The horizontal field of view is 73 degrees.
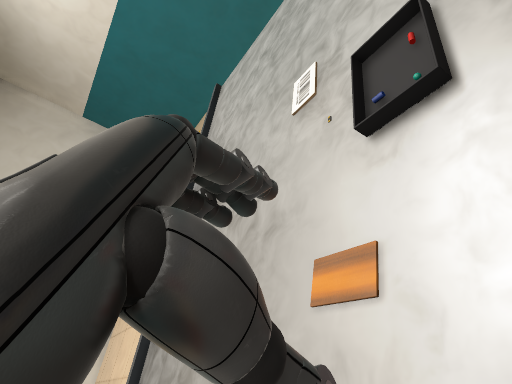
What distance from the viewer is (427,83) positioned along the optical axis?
1.252 feet

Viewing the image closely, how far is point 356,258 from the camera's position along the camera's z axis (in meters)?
0.380

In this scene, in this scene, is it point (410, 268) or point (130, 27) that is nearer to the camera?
point (410, 268)

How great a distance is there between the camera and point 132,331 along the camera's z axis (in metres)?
4.270

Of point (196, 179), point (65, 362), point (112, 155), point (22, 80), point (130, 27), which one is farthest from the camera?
point (22, 80)

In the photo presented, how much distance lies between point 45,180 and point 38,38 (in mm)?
6599

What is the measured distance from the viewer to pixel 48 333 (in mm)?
59

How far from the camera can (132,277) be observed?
8.2 cm

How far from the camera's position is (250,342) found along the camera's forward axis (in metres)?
0.101

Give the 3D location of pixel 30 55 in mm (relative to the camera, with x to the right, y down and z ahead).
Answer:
(-3636, -2201, 5567)

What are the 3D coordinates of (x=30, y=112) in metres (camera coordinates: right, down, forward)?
(-3.954, -1.394, 6.053)

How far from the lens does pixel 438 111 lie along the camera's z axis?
371 mm

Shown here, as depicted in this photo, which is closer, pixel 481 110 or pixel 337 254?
pixel 481 110

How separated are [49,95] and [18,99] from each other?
48.5cm

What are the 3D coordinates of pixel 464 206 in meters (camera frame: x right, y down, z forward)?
(0.181, 0.013, 0.300)

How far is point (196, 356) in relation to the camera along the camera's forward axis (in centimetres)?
9.5

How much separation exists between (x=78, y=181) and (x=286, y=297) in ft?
1.383

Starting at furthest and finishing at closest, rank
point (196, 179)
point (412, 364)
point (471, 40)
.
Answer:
point (471, 40), point (412, 364), point (196, 179)

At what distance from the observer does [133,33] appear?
5034 mm

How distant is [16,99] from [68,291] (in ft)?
24.387

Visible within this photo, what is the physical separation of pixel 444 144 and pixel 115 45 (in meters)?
5.828

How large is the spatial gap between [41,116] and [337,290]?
709.4 cm

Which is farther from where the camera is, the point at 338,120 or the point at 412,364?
the point at 338,120
